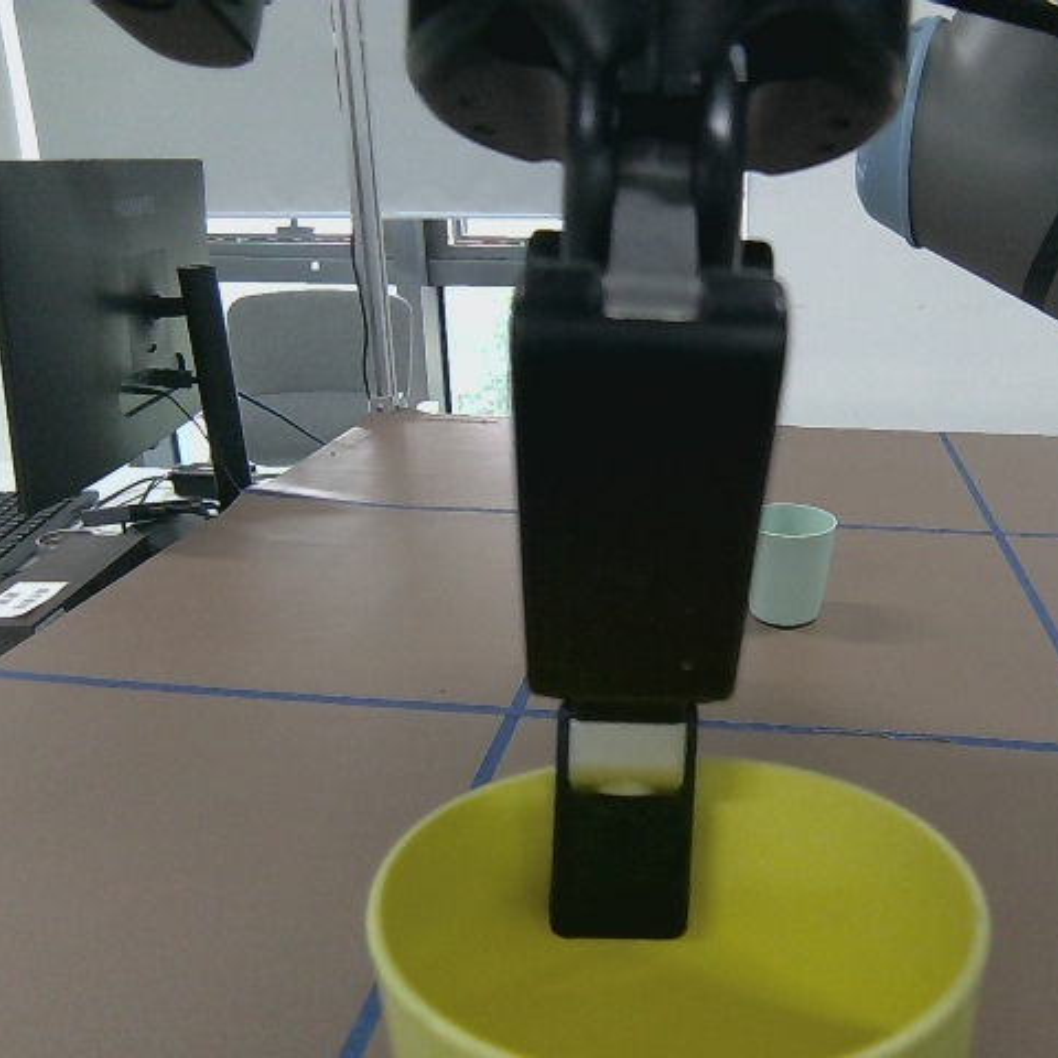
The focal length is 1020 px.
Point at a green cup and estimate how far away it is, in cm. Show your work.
Location: (792, 565)
Edge pixels: (781, 626), (802, 505)
Span in the image = √((802 - 781)² + (626 - 505)²) = 123 px
Real span ≈ 10.5 cm
Distance from the camera = focal length · real span / span in the image = 1020 · 10.5 / 123 = 87.1 cm
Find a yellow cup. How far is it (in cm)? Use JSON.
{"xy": [691, 935], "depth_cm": 19.2}
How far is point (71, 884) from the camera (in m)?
0.528
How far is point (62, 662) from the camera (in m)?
0.752
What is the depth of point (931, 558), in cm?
97.0
